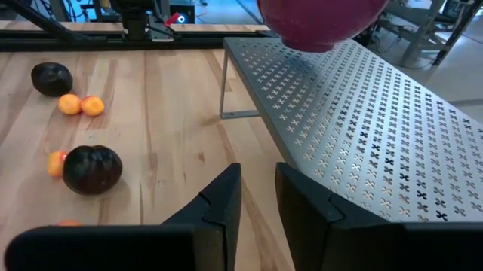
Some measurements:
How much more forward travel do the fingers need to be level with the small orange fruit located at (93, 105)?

0.283 m

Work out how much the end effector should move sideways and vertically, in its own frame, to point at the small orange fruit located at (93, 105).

0.245 m left, 0.035 m down

